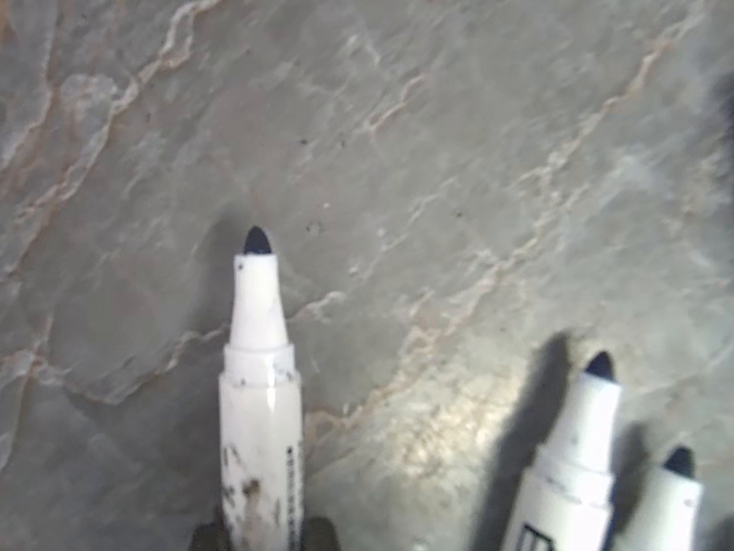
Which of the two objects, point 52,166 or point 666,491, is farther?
point 666,491

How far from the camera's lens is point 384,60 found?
9.8cm

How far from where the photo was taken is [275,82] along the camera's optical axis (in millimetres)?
94

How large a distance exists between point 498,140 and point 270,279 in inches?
1.91

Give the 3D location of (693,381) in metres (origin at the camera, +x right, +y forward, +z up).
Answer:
(0.058, 0.116, -0.018)

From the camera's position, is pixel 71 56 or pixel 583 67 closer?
pixel 71 56

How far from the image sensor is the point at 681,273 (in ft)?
0.372

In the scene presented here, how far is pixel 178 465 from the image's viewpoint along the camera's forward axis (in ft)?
0.315

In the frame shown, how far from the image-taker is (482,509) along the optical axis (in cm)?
11.0

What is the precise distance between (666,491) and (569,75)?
0.229 ft

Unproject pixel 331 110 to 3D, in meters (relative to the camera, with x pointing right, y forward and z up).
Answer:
(-0.007, 0.097, 0.028)

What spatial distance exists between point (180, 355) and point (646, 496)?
86 millimetres

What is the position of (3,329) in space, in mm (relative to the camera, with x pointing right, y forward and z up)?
(-66, 87, -9)

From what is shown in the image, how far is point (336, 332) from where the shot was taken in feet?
0.329

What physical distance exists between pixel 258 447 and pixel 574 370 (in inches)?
2.41

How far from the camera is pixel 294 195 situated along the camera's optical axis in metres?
0.096

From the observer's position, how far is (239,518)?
8.5 centimetres

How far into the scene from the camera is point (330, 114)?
0.317 feet

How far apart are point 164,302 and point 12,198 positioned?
0.107ft

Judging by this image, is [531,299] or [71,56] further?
[531,299]
